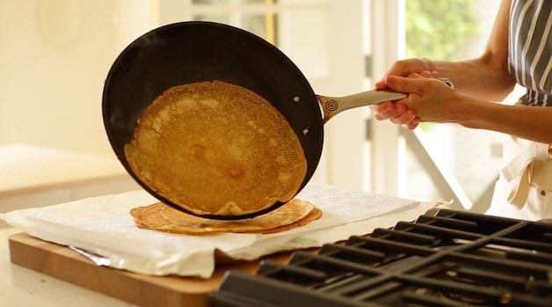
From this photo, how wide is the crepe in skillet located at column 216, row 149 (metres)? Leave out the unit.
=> 0.22
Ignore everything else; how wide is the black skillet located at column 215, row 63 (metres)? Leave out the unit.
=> 0.24
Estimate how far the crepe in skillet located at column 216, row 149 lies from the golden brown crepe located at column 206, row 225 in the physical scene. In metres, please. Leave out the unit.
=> 0.10
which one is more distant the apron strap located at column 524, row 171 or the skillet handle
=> apron strap
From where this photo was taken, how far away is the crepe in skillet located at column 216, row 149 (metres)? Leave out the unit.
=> 1.45
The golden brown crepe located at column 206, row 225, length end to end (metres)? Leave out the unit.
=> 0.22
